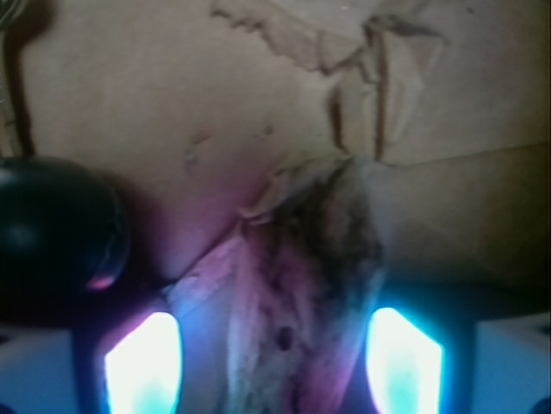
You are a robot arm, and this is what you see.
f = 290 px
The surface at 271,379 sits 7.0 centimetres from the camera.
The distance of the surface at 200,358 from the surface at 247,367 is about 1.2 centimetres.
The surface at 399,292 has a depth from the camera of 5.9 centimetres.
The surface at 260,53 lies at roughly 4.9 centimetres from the camera.
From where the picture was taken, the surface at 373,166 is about 5.2 centimetres away.
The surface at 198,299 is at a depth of 6.3 centimetres.
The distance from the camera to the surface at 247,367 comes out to 7.0 centimetres.
